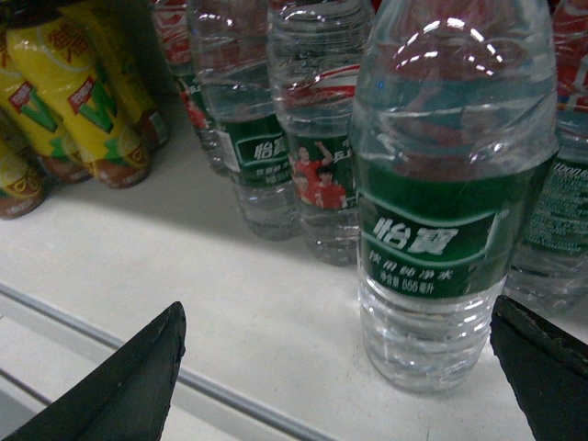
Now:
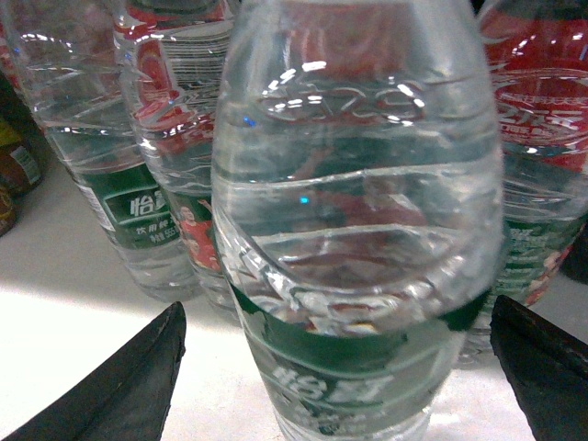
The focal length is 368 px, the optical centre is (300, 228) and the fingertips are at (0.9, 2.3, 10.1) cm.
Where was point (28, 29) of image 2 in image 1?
[203, 12]
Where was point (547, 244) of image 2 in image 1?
out of view
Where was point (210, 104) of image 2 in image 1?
[334, 64]
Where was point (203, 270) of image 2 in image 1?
[307, 207]
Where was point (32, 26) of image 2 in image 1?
[207, 8]
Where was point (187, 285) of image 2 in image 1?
[287, 225]
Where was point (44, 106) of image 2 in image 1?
[204, 67]
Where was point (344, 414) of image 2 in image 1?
[418, 269]
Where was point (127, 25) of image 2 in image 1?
[281, 3]
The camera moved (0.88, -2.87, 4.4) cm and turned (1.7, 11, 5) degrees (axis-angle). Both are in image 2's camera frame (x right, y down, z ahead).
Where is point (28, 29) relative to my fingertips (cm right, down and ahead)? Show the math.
Match in image 1: (203, 12)
Lens distortion: small
Without the rotation = (203, 12) rotated by (-1.7, -11, -5) degrees = (105, 23)
Disparity in x = 105 − 28 = 77 px
Pixels from centre = 105 − 300 = -195 px
Depth = (focal length × move right − pixels from centre × move ahead) ÷ disparity = (368 × 0.88 − (-195) × 4.4) ÷ 77 = (323.84 − (-858)) ÷ 77 = 1181.84 ÷ 77 = 15.3 cm
Right of the camera ≈ -11.4 cm
Down from the camera ≈ -8.4 cm
From the fingertips = (right, down, depth) − fingertips = (-11.4, -8.4, 15.3) − (0.9, 2.3, 10.1) = (-12.3, -10.7, 5.2) cm
If I closed now, would that point be between the fingertips? no
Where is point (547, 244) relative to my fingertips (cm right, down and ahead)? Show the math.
Match in image 1: out of view, so can't triangulate
Depth by eye ≈ 13.6 cm
Right of the camera = (x − centre x) × depth ÷ focal length = (547 − 300) × 13.6 ÷ 368 = 9.1 cm
Down from the camera = (y − centre y) × depth ÷ focal length = (244 − 228) × 13.6 ÷ 368 = 0.6 cm
From the fingertips = (right, down, depth) − fingertips = (9.1, 0.6, 13.6) − (0.9, 2.3, 10.1) = (8.2, -1.7, 3.5) cm
If I closed now, would that point be between the fingertips? no
